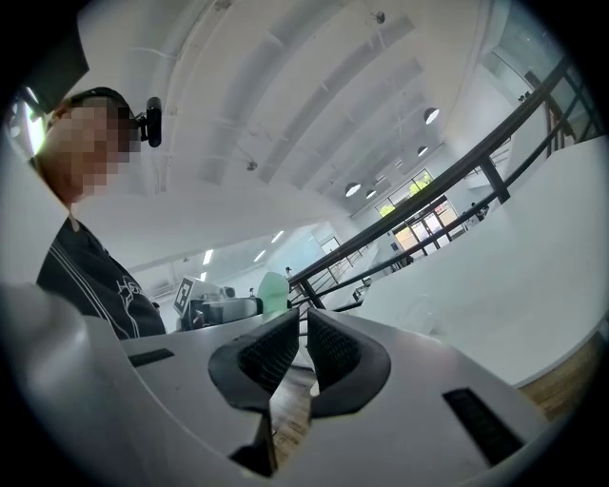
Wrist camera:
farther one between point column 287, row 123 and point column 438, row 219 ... point column 438, row 219
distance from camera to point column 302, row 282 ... 1.30 m
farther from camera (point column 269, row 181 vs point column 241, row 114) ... point column 269, row 181
